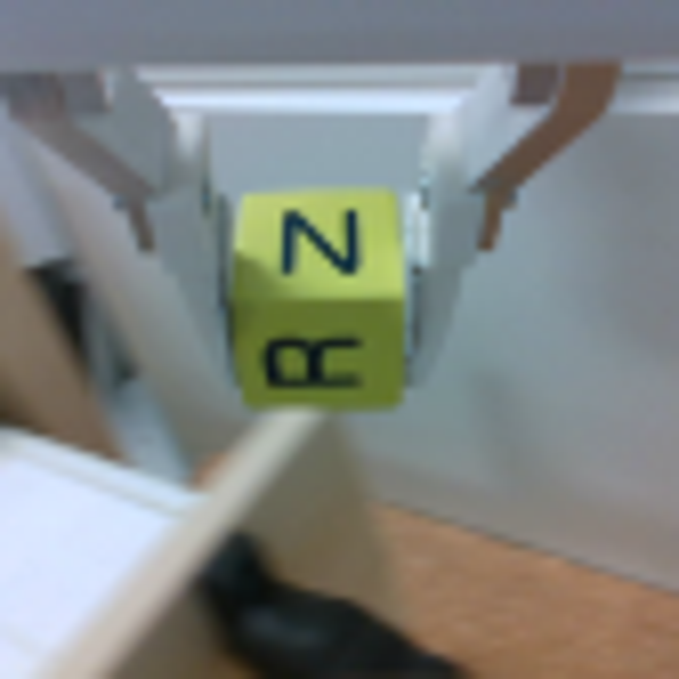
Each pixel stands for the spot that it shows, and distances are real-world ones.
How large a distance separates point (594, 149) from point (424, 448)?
0.199m

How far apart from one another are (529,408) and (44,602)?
0.218 metres

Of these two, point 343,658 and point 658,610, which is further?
point 658,610

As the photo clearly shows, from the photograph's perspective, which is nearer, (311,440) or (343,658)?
(343,658)

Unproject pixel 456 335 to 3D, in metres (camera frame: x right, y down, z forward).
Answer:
(0.049, -0.002, 0.383)

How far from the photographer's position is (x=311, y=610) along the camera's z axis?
9.63 inches

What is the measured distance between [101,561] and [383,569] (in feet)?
0.375

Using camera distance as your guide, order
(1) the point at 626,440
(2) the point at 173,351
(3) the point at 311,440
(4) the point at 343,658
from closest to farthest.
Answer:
(4) the point at 343,658 < (3) the point at 311,440 < (1) the point at 626,440 < (2) the point at 173,351

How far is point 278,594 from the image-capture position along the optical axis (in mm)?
251

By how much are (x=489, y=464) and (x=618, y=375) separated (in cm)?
10.0

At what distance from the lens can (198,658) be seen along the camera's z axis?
25.2 cm

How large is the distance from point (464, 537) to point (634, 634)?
0.327ft

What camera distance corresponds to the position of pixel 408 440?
0.449 meters

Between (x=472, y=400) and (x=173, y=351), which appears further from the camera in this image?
(x=173, y=351)

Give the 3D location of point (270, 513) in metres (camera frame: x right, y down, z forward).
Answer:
(-0.025, 0.055, 0.273)

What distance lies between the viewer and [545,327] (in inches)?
13.89

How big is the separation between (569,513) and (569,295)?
0.129m

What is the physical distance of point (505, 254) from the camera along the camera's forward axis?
0.342 m

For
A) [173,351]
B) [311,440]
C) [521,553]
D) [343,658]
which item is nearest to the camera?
[343,658]

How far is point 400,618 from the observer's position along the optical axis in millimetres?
358

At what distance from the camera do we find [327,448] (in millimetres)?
294

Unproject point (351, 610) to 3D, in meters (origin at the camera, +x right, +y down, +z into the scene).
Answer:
(0.001, 0.078, 0.247)

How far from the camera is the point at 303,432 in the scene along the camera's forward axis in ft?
0.922
